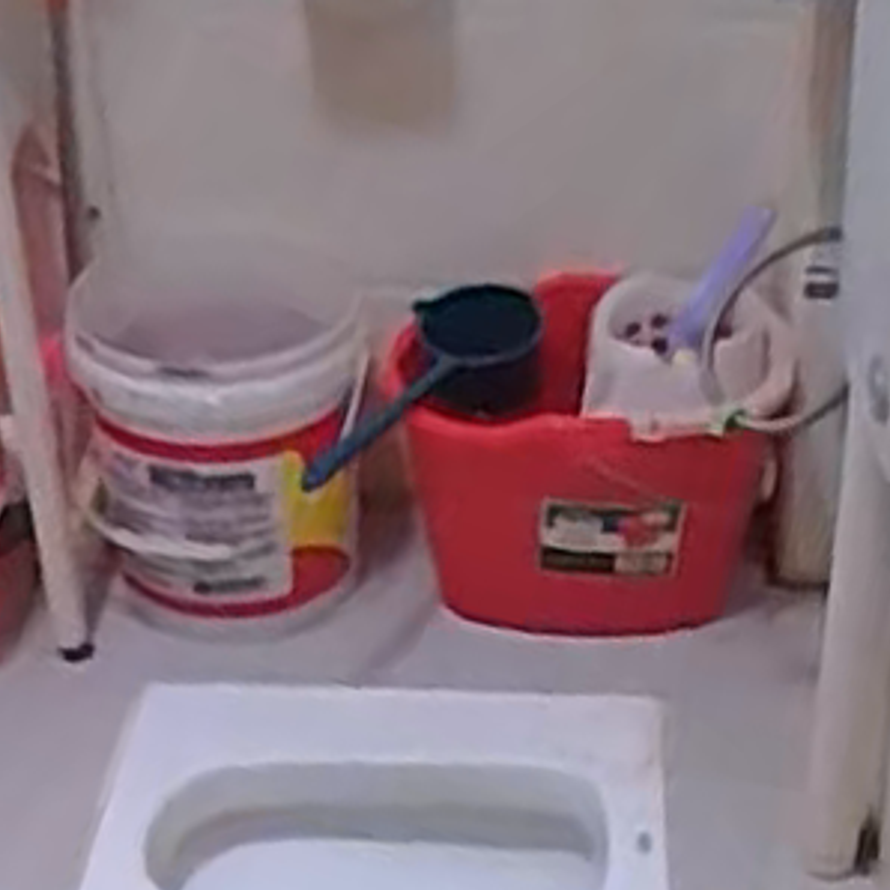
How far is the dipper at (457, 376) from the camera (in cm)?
189.2
